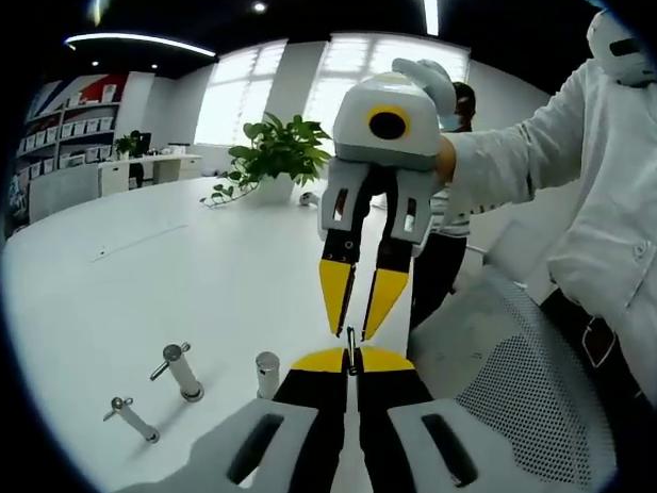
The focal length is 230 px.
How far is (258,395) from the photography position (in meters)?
0.181

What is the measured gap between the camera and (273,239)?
0.553m

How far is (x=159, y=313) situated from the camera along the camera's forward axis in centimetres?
23.9

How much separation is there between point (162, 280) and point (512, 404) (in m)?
0.490

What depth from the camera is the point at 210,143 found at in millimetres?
3268

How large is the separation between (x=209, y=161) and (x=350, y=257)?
4054mm

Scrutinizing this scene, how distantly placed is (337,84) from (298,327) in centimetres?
283.6

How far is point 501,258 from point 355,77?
96.70 inches

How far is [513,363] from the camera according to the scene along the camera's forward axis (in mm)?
142

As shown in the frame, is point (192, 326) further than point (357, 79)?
No

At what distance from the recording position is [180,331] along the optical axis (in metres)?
0.228

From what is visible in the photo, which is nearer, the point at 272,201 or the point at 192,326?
the point at 192,326

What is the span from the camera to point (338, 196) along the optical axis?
161 mm

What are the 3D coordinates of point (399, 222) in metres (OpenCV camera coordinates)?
(0.048, -0.017, 0.146)

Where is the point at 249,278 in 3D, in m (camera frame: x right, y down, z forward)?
(-0.139, 0.055, 0.376)

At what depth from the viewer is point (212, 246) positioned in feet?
1.483

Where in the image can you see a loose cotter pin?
(352,343)

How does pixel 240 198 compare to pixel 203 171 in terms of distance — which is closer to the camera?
pixel 240 198
